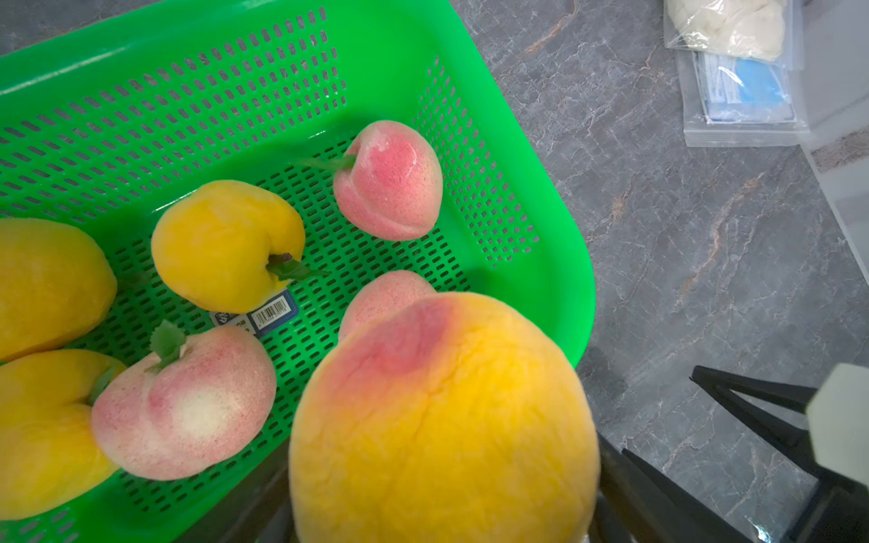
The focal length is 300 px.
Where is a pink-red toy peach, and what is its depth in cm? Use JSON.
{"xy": [390, 189], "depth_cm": 18.5}
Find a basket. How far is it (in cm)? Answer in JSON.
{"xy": [182, 95], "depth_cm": 17.7}
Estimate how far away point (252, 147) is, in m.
0.229
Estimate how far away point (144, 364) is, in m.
0.166
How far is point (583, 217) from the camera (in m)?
0.286
